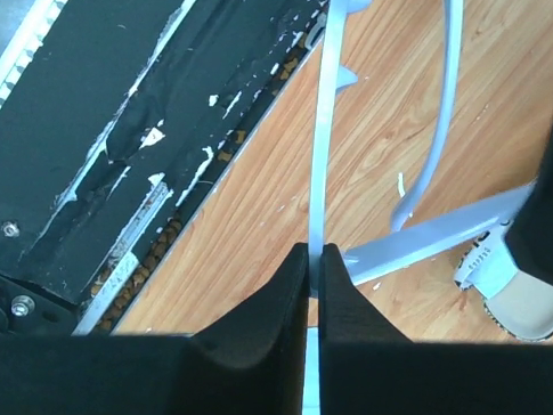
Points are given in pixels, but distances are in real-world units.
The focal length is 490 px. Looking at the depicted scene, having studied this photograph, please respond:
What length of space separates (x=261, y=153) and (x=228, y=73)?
0.177 feet

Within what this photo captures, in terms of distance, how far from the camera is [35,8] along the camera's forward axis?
287 millimetres

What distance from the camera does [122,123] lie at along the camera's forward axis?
31.1 cm

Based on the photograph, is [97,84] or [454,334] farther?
[454,334]

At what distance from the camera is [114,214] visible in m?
0.331

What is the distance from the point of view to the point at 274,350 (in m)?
0.072

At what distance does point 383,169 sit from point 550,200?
213 millimetres

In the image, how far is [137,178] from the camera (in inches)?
12.76

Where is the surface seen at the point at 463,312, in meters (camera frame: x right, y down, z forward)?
(0.146, 0.083, 0.371)

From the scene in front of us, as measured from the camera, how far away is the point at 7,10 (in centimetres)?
28.6

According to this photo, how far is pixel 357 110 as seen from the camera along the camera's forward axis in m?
0.316

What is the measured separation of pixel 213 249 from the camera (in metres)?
0.342

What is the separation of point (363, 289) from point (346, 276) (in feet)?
0.830

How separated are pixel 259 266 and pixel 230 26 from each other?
0.159 metres

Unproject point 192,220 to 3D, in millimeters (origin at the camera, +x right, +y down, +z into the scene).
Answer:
(-55, 8, 335)

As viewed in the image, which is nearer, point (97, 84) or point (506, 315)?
point (97, 84)

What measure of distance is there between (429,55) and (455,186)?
0.094 m

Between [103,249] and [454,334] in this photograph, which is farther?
[454,334]

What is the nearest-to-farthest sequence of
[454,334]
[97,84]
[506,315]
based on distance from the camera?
1. [97,84]
2. [506,315]
3. [454,334]

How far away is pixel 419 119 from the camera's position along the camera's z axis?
32.0cm

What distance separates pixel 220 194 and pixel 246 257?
0.048 m

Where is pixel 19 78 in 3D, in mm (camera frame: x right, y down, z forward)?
(-146, -75, 297)

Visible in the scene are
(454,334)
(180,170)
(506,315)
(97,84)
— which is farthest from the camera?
(454,334)
